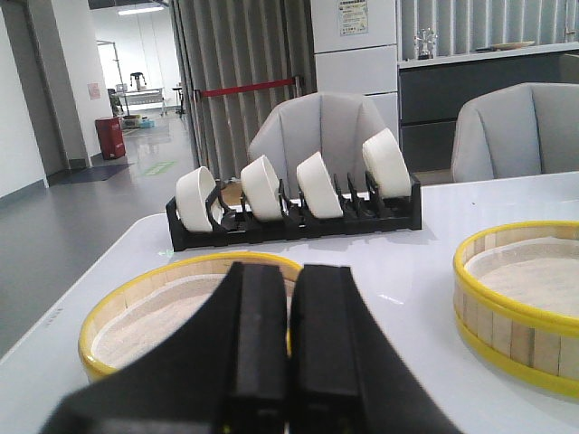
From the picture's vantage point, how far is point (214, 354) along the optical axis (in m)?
0.076

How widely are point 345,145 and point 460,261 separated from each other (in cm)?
112.6

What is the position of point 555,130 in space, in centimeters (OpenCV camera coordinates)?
(63.0, -15.8, 106.6)

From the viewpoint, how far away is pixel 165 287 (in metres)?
0.516

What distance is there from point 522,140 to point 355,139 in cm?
56.5

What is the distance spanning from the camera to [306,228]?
0.713 meters

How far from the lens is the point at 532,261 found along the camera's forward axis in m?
0.504

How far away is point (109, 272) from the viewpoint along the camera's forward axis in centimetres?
67.7

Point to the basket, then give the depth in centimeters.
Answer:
(519,306), 35.9 centimeters

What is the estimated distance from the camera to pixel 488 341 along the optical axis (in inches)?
15.46

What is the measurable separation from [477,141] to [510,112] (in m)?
0.131

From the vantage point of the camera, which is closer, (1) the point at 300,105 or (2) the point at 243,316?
(2) the point at 243,316

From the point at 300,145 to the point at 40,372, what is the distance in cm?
123.0

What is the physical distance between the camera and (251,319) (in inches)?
3.54

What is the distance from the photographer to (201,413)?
0.063m

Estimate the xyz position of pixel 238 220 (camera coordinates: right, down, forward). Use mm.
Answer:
(-93, 42, 794)

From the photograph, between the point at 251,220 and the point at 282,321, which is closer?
the point at 282,321
